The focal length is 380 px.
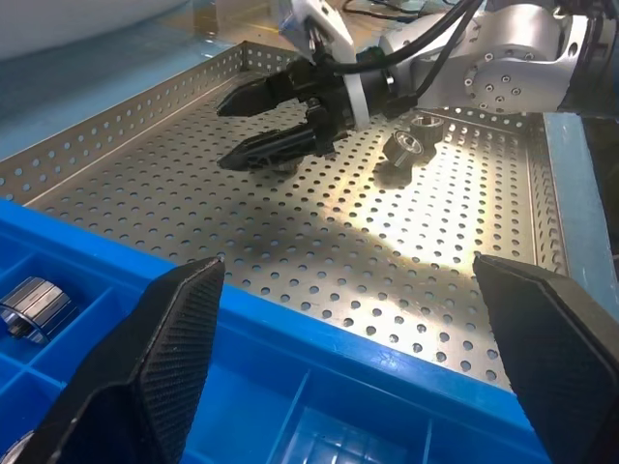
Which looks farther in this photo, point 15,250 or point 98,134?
point 98,134

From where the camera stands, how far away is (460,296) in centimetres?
26.2

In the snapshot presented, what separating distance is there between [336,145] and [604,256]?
0.854 ft

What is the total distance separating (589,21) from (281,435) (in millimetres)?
291

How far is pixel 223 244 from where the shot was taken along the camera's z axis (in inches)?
11.49

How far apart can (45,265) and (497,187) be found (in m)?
0.373

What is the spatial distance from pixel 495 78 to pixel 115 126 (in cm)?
34.1

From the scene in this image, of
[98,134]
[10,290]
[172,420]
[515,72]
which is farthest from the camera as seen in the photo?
[98,134]

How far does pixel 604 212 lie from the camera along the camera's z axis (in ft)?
1.101

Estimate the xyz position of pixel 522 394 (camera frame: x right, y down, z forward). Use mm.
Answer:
(46, 34, 81)

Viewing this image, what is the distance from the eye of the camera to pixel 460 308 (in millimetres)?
254

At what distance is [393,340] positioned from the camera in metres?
0.238

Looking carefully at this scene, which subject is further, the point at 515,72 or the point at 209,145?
the point at 209,145

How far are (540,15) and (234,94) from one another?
0.740 feet

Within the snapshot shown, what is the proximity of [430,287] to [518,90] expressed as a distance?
0.484ft

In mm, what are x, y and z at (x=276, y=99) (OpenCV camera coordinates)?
(-28, -112, 311)

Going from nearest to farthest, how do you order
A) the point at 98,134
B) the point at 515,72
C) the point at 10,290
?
the point at 10,290 < the point at 515,72 < the point at 98,134

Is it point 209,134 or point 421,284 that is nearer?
point 421,284

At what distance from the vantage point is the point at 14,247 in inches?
8.62

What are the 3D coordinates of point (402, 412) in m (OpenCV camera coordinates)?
(0.042, 0.080, 0.169)

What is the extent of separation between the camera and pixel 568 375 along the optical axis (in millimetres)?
67

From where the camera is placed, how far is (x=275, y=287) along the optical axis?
0.262 metres

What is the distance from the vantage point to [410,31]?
10.24 inches
